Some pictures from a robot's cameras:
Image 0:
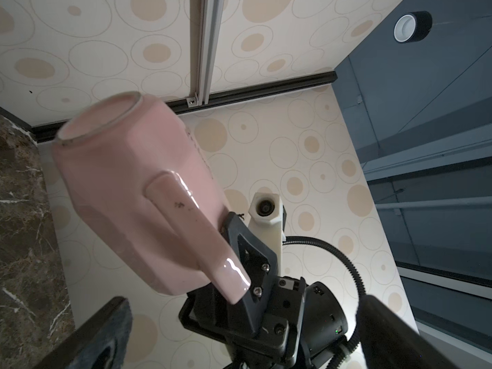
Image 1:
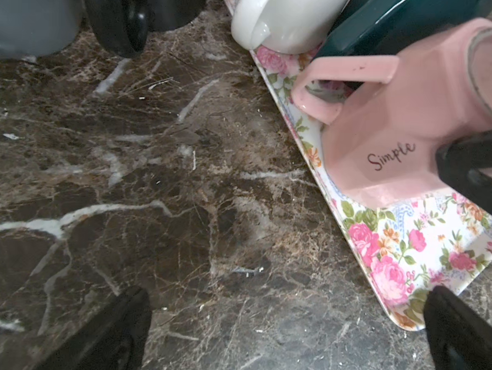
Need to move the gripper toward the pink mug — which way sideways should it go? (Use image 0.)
Left
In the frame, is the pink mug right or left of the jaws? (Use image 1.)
Right
